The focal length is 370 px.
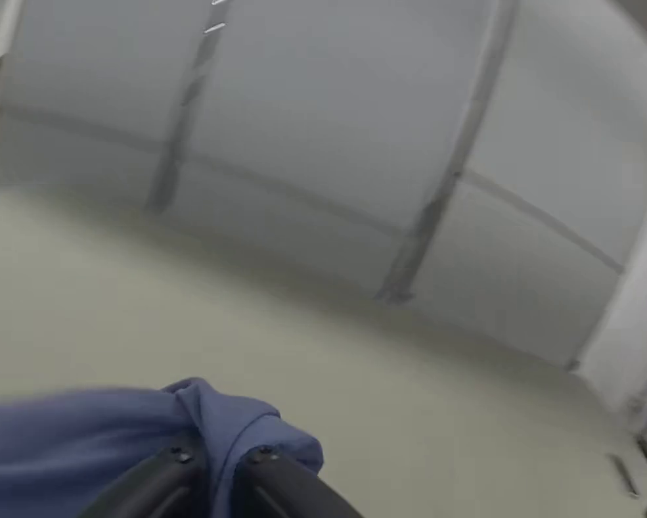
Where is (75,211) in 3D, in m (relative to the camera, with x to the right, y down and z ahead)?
(-0.612, -0.127, 0.782)

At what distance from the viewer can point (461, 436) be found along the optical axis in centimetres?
59.4

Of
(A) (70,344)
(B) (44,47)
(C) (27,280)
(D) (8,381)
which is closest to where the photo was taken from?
(D) (8,381)

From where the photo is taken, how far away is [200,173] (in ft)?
4.410

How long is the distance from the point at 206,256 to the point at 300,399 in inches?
18.58

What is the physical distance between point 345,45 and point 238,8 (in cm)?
41.7

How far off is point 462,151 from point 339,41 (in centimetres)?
61.1

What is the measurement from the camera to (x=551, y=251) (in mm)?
1526

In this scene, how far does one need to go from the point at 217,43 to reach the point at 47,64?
764 millimetres

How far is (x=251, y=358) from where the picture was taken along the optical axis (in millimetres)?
564

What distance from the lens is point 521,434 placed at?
67.4cm

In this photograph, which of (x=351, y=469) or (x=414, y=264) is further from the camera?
(x=414, y=264)

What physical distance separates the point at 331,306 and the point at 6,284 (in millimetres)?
689

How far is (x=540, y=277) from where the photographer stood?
155.8 cm

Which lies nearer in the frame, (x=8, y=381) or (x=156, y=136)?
(x=8, y=381)

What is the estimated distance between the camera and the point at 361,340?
0.782 m

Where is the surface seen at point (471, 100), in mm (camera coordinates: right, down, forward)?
(600, -597, 1329)

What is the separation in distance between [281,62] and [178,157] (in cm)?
53.2

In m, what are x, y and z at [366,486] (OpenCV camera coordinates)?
(0.069, 0.280, 0.416)

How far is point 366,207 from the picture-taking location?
143.3 centimetres

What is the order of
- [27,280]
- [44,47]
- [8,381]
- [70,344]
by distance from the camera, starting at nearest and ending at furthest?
[8,381]
[70,344]
[27,280]
[44,47]

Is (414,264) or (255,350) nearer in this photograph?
(255,350)

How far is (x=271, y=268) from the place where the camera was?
0.964m
